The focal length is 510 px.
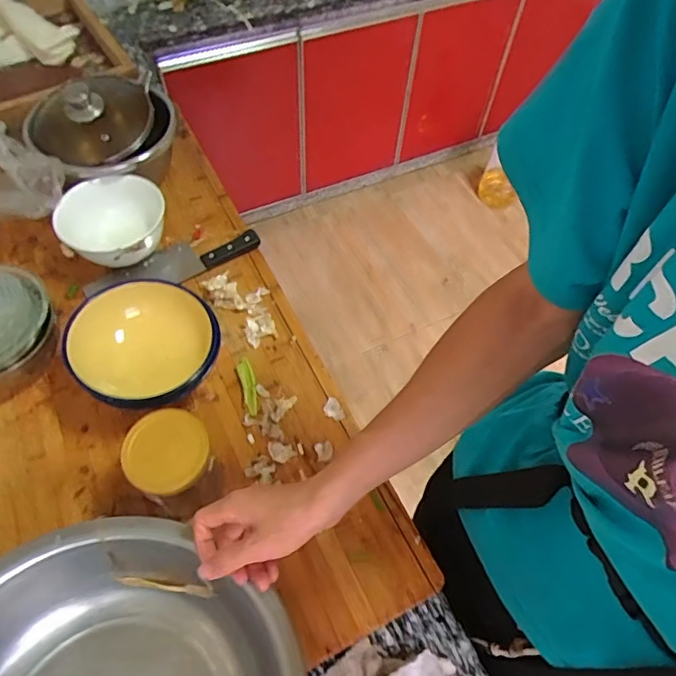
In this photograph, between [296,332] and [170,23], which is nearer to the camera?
[296,332]

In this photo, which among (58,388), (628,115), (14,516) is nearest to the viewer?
(628,115)

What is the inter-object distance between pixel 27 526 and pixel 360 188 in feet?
5.007

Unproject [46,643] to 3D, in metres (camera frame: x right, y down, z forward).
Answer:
(-0.280, 0.294, 0.490)

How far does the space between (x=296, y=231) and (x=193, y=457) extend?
1.371 m

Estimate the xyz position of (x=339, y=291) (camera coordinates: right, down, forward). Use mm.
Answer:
(7, -155, 1704)

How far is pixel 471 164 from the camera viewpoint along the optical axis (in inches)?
75.91

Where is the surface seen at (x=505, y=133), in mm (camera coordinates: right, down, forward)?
(124, -151, 377)

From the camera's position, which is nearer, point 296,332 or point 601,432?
point 601,432

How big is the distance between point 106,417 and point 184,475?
0.684ft

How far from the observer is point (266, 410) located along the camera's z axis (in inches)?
25.84

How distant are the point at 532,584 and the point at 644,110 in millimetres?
393

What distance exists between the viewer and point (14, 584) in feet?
1.528

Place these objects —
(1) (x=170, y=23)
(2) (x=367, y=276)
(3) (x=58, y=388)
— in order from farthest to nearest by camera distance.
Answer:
(2) (x=367, y=276), (1) (x=170, y=23), (3) (x=58, y=388)

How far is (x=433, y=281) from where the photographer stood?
169.1 centimetres

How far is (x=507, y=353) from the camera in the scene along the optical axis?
1.288 feet

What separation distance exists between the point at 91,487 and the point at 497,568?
467 millimetres

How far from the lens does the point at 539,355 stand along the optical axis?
39.5 centimetres

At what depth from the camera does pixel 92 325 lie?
624 mm

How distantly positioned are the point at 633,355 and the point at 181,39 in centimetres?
124.1

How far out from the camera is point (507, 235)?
5.588 ft

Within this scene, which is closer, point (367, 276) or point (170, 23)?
point (170, 23)

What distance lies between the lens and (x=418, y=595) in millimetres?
566
